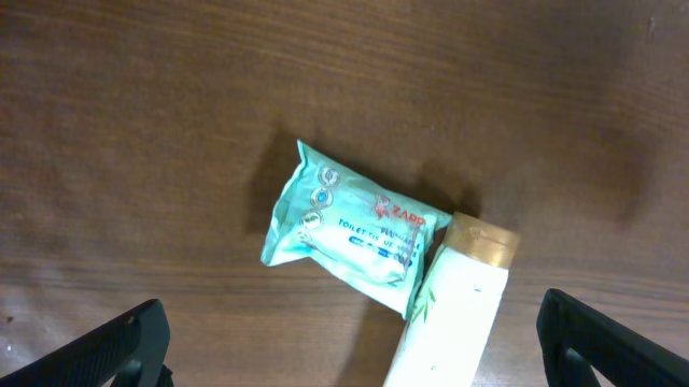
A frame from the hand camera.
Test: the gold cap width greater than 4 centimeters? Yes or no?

No

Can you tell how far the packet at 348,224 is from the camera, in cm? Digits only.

22.1

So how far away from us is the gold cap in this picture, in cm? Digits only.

23.3

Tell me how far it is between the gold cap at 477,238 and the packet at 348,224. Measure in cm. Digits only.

8.8

